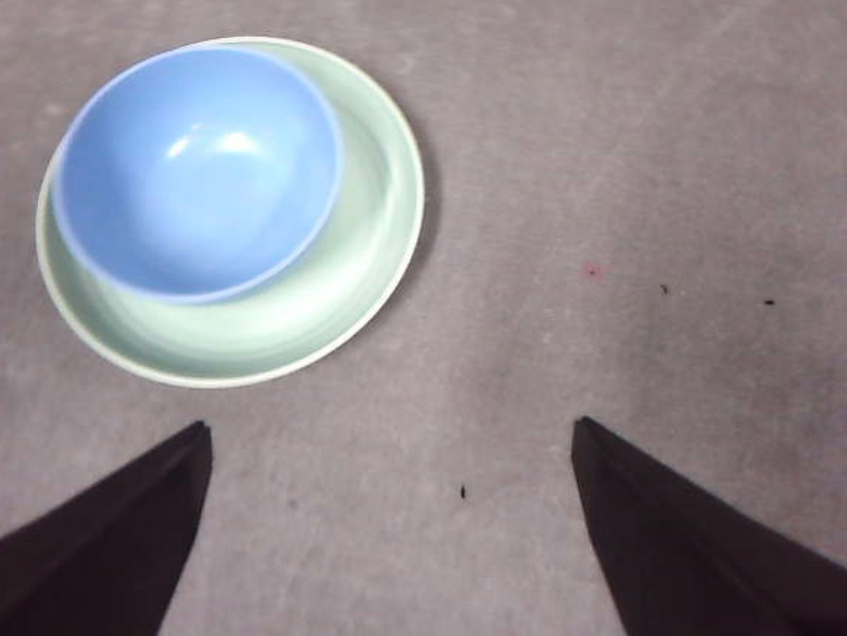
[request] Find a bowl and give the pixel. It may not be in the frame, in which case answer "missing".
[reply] x=196, y=167
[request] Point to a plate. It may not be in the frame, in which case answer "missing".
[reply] x=364, y=249
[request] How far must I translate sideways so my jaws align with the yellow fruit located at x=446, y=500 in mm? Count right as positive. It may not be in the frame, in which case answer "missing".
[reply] missing
